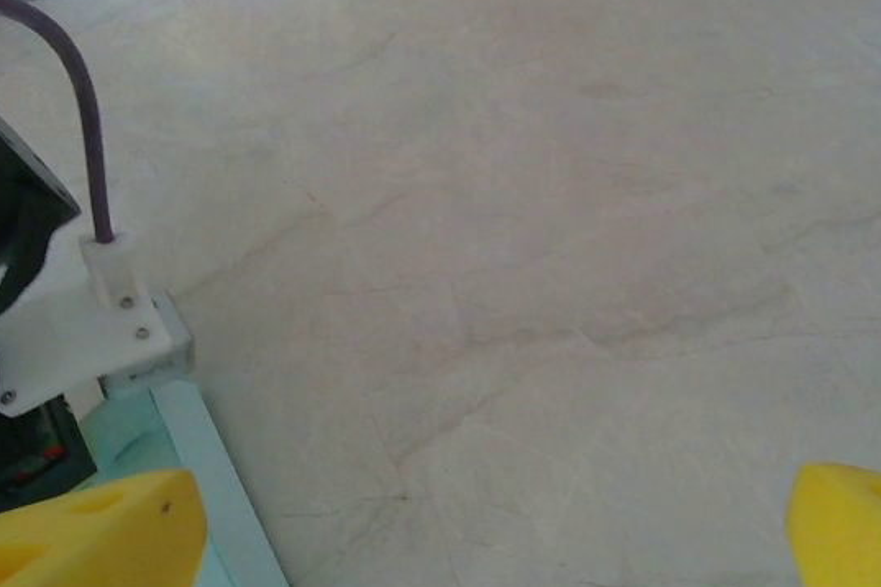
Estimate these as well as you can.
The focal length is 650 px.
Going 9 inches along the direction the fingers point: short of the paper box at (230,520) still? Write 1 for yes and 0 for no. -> 0
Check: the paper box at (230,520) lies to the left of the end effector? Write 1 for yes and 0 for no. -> 1
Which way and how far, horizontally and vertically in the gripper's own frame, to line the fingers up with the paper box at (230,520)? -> left: 5.2 inches, then down: 7.6 inches
